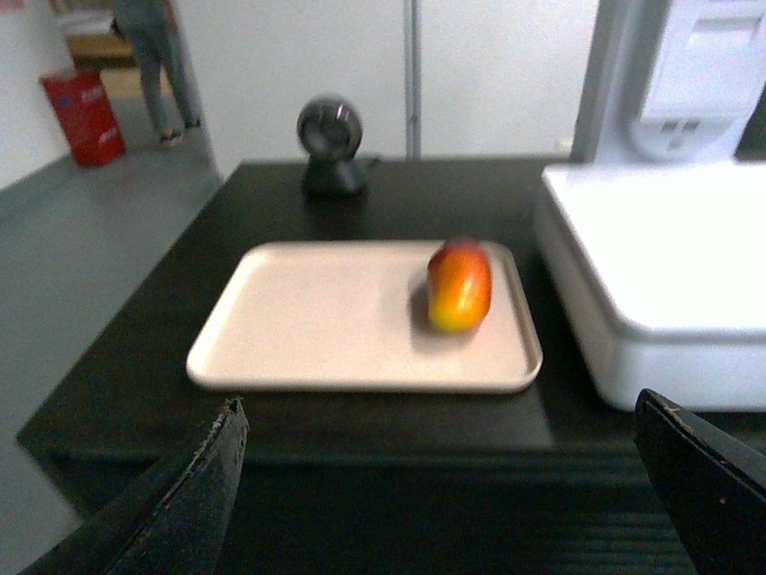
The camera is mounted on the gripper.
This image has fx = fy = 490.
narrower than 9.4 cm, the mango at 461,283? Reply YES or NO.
YES
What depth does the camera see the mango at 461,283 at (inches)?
17
